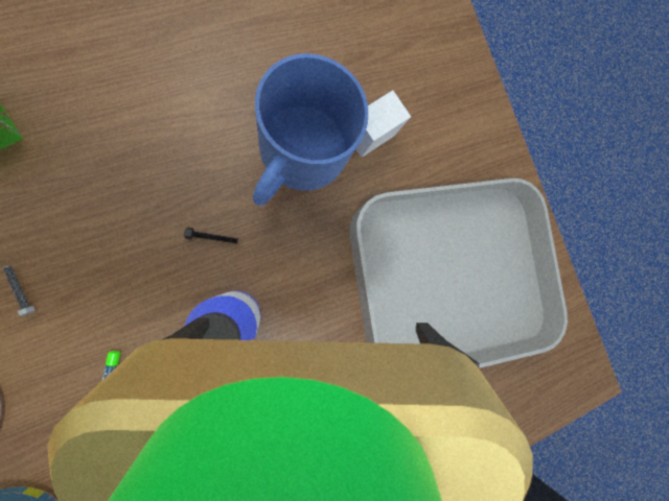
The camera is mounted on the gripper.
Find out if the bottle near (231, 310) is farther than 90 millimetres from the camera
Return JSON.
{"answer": true}

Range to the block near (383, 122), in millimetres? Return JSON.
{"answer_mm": 289}

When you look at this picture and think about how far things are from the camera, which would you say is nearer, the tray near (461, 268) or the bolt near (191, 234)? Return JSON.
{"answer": "bolt"}

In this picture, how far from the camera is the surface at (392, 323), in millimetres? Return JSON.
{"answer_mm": 315}

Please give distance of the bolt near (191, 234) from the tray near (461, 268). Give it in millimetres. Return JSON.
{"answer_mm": 264}

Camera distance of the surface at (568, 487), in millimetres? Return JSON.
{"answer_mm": 1011}

